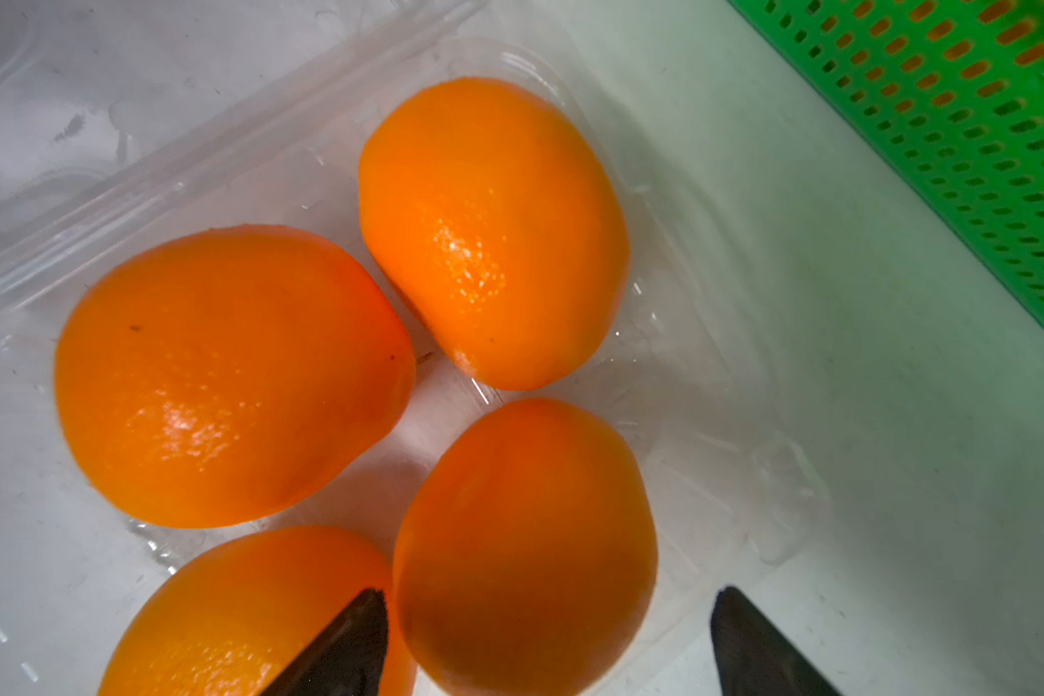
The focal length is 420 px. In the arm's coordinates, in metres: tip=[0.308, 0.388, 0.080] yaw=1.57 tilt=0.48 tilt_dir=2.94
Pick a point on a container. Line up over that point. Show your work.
Container: at (64, 573)
Where the gripper would land: (534, 511)
Error right in the image ≈ -0.162 m
Error up in the image ≈ -0.016 m
Image right, in the arm's axes = (cos(yaw), sin(yaw)) = (cos(1.57), sin(1.57)) = (0.001, 1.000)
Image up, in the arm's axes = (-sin(yaw), cos(yaw)) = (-1.000, 0.001)
Move = error right · image right + error up · image up = -0.162 · (0.001, 1.000) + (-0.016) · (-1.000, 0.001) = (0.016, -0.162) m
Goal = tip + move = (0.308, 0.388) + (0.016, -0.162) = (0.324, 0.226) m
Distance to move = √(0.016² + (-0.162)²) = 0.163 m
Lined up before moving (within 0.02 m)? 0.163 ≥ 0.02, so no
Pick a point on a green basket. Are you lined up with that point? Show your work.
Green basket: at (997, 95)
Where the gripper would land: (534, 511)
Error right in the image ≈ 0.128 m
Error up in the image ≈ 0.125 m
Image right, in the arm's axes = (cos(yaw), sin(yaw)) = (cos(1.57), sin(1.57)) = (0.001, 1.000)
Image up, in the arm's axes = (-sin(yaw), cos(yaw)) = (-1.000, 0.001)
Move = error right · image right + error up · image up = 0.128 · (0.001, 1.000) + 0.125 · (-1.000, 0.001) = (-0.125, 0.128) m
Goal = tip + move = (0.308, 0.388) + (-0.125, 0.128) = (0.183, 0.516) m
Distance to move = √((-0.125)² + 0.128²) = 0.179 m
Lined up (within 0.02 m)? 0.179 ≥ 0.02, so no
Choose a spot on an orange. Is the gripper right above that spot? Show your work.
Orange: at (493, 220)
Where the gripper would land: (534, 511)
Error right in the image ≈ -0.014 m
Error up in the image ≈ 0.080 m
Image right, in the arm's axes = (cos(yaw), sin(yaw)) = (cos(1.57), sin(1.57)) = (0.001, 1.000)
Image up, in the arm's axes = (-sin(yaw), cos(yaw)) = (-1.000, 0.001)
Move = error right · image right + error up · image up = -0.014 · (0.001, 1.000) + 0.080 · (-1.000, 0.001) = (-0.080, -0.014) m
Goal = tip + move = (0.308, 0.388) + (-0.080, -0.014) = (0.228, 0.374) m
Distance to move = √((-0.080)² + (-0.014)²) = 0.081 m
Lined up (within 0.02 m)? 0.081 ≥ 0.02, so no
